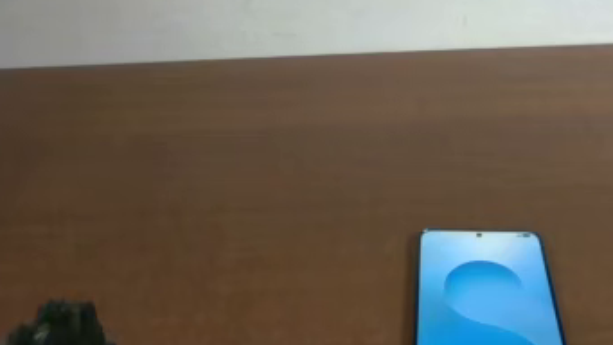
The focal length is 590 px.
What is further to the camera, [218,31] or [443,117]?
[218,31]

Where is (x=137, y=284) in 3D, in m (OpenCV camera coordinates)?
(-0.096, 0.065, 0.362)

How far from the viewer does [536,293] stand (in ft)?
1.012

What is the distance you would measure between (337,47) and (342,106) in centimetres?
11.8

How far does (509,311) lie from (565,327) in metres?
0.031

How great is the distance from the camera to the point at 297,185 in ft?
1.400

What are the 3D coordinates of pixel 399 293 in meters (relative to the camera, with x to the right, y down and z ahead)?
(0.054, 0.068, 0.333)

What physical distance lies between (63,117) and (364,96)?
0.267 m

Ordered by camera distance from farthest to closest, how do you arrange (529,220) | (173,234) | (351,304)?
(173,234) → (529,220) → (351,304)

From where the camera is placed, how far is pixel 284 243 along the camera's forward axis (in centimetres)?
37.8

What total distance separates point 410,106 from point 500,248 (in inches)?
7.87

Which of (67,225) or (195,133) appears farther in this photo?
(195,133)

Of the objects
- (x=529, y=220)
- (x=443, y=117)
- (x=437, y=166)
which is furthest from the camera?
(x=443, y=117)

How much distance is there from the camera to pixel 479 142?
0.452 metres

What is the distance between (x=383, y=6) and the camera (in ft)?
1.912

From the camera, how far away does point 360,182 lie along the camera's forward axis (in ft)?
1.389

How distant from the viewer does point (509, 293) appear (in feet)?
1.021

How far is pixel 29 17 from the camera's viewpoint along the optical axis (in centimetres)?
61.4

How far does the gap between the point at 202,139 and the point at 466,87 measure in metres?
0.244

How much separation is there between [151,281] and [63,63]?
14.53 inches

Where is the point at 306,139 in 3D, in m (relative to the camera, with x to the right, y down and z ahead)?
(0.002, -0.028, 0.480)

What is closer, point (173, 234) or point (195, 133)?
point (173, 234)

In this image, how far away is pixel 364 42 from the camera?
1.990ft
